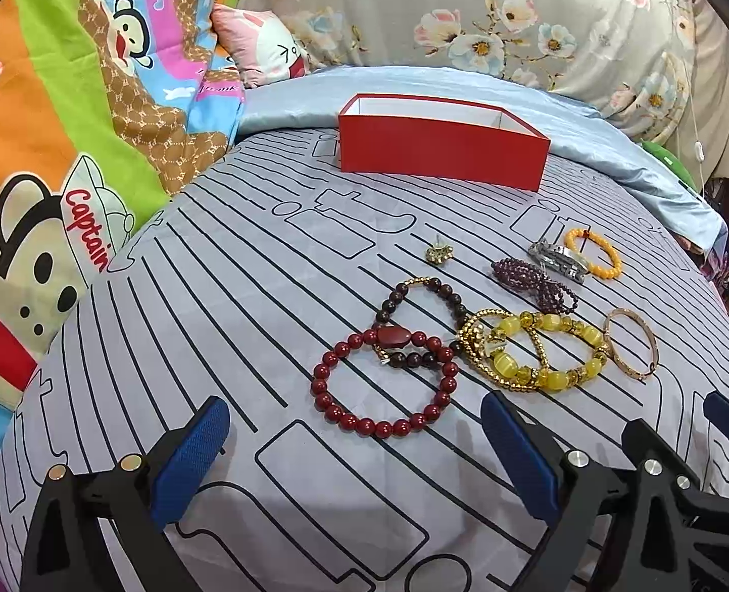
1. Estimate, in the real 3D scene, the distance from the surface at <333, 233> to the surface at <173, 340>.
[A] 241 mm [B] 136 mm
B
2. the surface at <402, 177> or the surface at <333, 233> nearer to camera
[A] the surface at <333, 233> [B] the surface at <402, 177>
A
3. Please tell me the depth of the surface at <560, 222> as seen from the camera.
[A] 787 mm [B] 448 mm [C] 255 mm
C
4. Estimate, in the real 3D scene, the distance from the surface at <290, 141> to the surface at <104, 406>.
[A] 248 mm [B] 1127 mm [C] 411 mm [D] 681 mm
C
